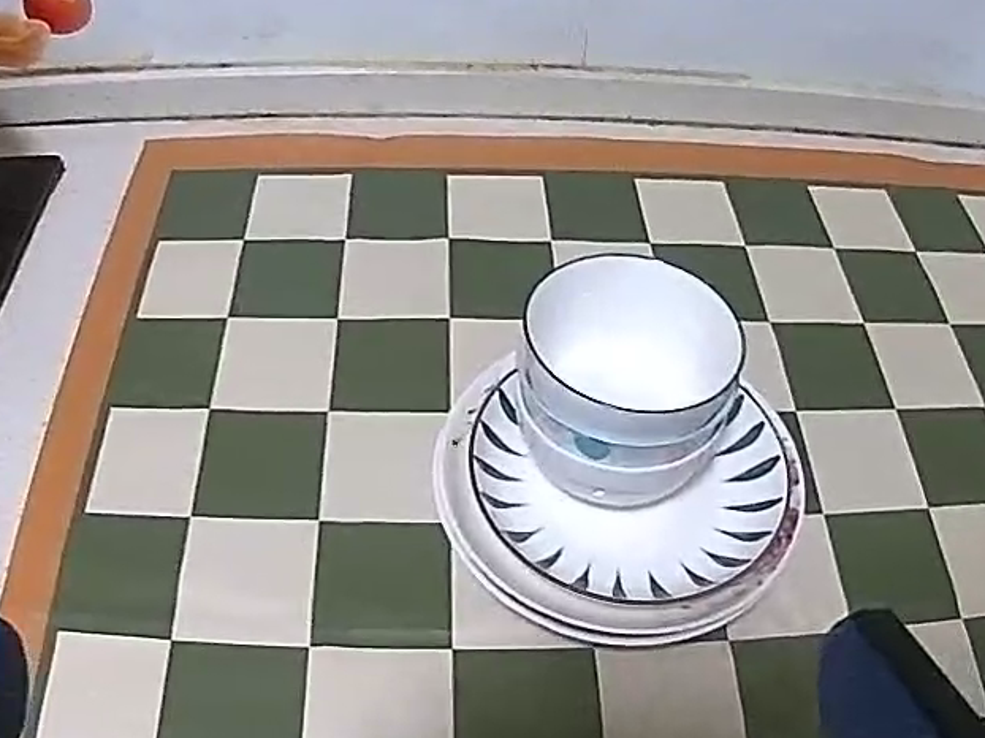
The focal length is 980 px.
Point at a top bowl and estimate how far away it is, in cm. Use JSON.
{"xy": [634, 352], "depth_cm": 50.6}
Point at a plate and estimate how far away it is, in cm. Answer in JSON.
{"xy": [661, 553], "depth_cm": 50.9}
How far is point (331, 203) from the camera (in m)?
0.747
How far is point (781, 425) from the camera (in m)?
0.544
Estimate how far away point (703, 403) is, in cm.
44.9
